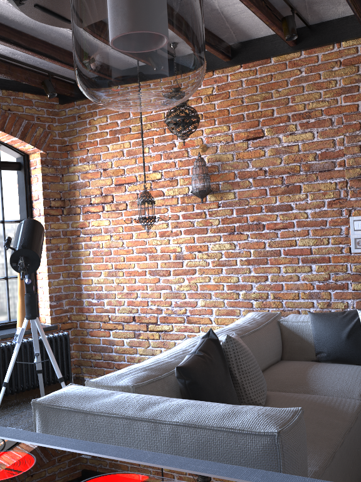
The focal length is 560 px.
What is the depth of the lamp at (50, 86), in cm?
473.1
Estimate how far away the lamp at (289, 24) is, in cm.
367.0
